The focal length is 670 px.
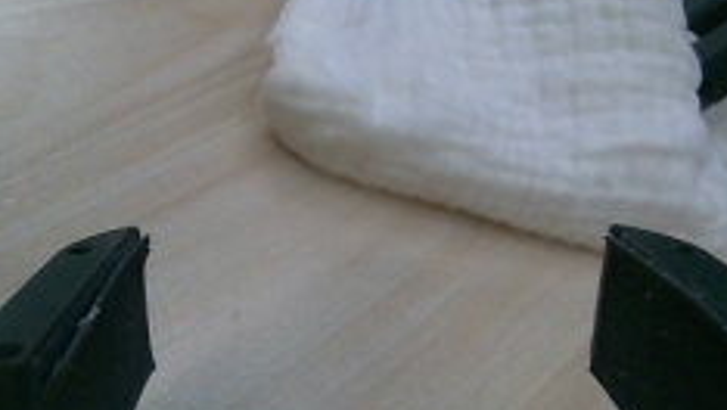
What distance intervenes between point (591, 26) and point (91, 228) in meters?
0.136

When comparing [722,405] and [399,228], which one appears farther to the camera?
[399,228]

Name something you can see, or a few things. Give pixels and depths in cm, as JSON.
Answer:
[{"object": "white cloth", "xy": [517, 88], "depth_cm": 18.3}]

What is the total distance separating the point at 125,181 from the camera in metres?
0.152

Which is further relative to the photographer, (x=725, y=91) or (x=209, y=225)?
(x=725, y=91)

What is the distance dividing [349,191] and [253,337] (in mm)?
50

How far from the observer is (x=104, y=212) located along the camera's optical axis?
0.145 metres

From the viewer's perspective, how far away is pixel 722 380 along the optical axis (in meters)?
0.076

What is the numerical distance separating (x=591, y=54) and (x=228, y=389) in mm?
126

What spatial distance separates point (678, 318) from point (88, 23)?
0.162 m

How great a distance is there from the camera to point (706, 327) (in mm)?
79

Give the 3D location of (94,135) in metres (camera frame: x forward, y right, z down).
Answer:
(0.157, -0.065, -0.017)

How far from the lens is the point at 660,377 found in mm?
87

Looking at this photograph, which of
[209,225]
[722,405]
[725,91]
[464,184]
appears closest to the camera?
[722,405]

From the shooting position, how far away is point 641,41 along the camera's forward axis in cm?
18.0

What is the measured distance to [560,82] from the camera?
0.182m

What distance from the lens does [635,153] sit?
175 mm

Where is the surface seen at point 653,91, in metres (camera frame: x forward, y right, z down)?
(0.178, 0.073, -0.029)
